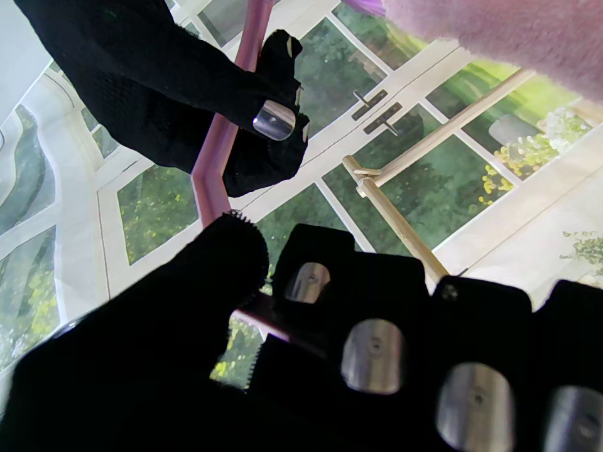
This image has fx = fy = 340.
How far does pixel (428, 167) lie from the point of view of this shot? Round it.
Estimated at 0.48 meters.

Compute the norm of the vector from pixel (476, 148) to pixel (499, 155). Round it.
Best guess: 0.03 meters.

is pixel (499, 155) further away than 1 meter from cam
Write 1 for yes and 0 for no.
0

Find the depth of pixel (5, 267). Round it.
Approximately 0.78 meters.

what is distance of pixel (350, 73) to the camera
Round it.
It's roughly 0.60 meters from the lens.

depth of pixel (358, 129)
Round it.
I'd estimate 0.55 meters.

